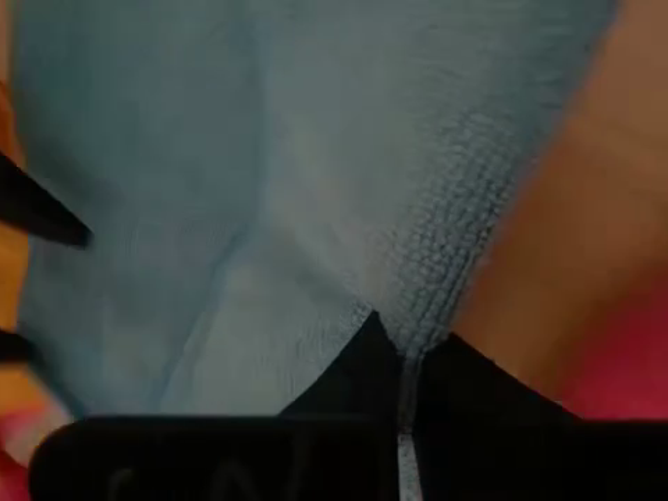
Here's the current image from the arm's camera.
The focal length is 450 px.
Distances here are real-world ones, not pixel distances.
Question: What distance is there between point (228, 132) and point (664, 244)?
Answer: About 5.5 in

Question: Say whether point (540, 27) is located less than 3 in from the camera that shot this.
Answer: Nope

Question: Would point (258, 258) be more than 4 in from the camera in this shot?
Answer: Yep

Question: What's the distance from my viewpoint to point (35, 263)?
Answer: About 8.3 in

